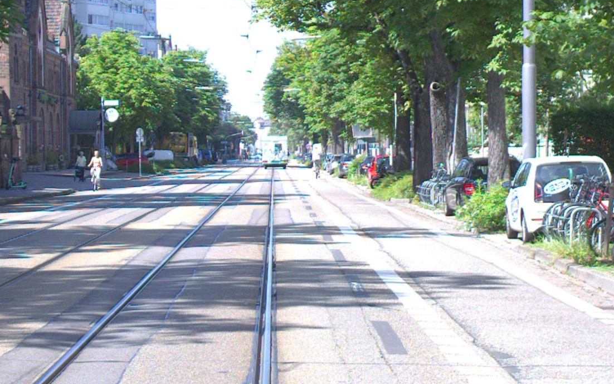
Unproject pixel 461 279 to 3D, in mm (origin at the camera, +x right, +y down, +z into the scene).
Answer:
(1866, 1052, 23149)

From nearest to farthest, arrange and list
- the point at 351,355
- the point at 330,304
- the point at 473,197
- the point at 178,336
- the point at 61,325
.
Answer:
the point at 351,355
the point at 178,336
the point at 61,325
the point at 330,304
the point at 473,197

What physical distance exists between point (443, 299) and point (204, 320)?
3681 millimetres

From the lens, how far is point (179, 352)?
48.0ft

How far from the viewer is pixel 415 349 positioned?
14.9 m

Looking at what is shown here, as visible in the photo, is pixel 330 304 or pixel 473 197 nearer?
pixel 330 304

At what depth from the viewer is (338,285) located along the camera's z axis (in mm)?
21668

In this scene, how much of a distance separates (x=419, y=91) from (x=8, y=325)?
187ft

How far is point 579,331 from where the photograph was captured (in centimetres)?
1672

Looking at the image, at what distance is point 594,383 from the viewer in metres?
12.8

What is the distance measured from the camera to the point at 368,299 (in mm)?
19830

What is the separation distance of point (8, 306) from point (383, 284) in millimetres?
4952

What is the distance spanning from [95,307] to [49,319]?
1.46m

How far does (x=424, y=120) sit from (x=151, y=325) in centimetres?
5675

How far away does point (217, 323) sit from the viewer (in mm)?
16844

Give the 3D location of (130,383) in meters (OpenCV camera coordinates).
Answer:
(-1.16, 1.25, 12.56)

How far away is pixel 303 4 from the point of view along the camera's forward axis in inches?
2550

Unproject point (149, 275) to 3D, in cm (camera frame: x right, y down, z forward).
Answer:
(-194, 101, 2346)

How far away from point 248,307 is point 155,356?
446cm

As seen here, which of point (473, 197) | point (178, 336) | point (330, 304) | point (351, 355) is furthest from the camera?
point (473, 197)

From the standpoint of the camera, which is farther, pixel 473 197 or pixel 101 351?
pixel 473 197

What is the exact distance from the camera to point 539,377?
1328 cm

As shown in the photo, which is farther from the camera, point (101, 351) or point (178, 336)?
point (178, 336)
